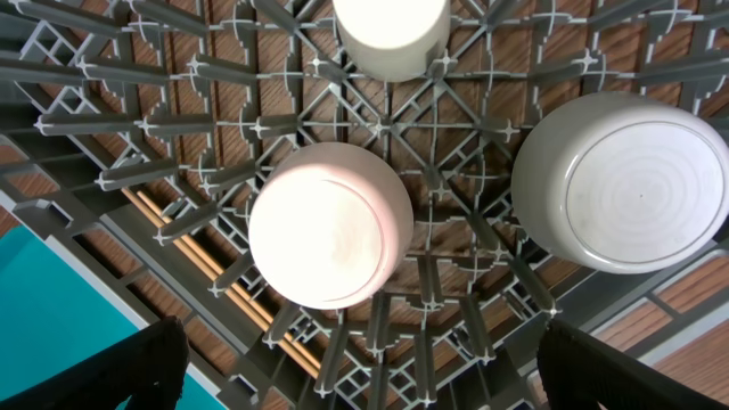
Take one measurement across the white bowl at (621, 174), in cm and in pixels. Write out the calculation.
Real size ≈ 10.0 cm
Edge pixels: (596, 268), (649, 100)
Apparent size = √((649 - 596)² + (268 - 100)²) = 176 px
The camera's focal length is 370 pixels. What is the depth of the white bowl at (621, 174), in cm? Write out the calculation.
Distance = focal length · real size / apparent size = 370 · 10.0 / 176 = 21.0 cm
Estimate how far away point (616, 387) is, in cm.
6.7
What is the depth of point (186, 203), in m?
0.335
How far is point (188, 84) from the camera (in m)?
0.315
